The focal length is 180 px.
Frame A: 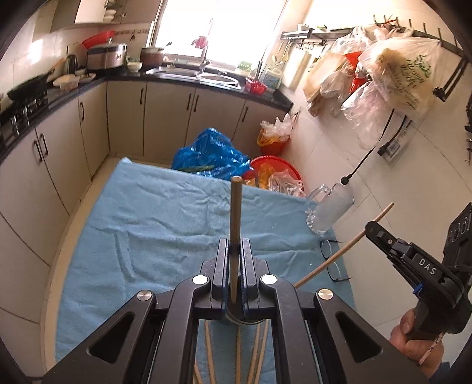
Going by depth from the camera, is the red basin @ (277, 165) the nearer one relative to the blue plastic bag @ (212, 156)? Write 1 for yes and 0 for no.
0
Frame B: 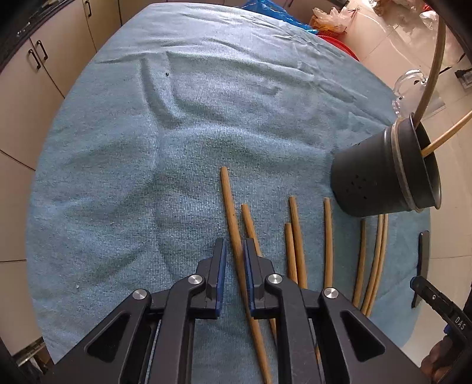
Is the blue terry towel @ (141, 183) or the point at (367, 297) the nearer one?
Comparing the blue terry towel @ (141, 183) with the point at (367, 297), the nearer to the camera is the blue terry towel @ (141, 183).
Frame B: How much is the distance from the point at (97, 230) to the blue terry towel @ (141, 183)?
Measured point to point, the point at (97, 230) and the blue terry towel @ (141, 183) are 5.1 cm apart.
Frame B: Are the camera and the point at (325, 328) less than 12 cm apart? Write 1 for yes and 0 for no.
1
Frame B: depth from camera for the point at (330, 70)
The scene depth at the point at (330, 70) is 21.6 cm.
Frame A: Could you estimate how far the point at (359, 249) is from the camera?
Relative to the camera, the point at (359, 249) sits at a depth of 53.3 cm.
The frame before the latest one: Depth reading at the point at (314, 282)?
The point at (314, 282) is at a depth of 39.2 cm.
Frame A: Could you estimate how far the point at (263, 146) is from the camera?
The scene depth at the point at (263, 146) is 118.0 cm.
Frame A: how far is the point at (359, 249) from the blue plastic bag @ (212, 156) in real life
The segment joining the blue plastic bag @ (212, 156) and the point at (359, 249) has a length of 73.2 cm.
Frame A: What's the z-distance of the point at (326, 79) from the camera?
The z-distance from the camera to the point at (326, 79) is 64.4 cm.
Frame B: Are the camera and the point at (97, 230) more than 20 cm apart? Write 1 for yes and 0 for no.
0
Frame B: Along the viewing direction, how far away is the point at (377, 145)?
The camera is separated from the point at (377, 145) by 10.6 cm.
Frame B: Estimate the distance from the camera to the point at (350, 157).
In camera coordinates, the point at (350, 157) has a depth of 13.9 cm.
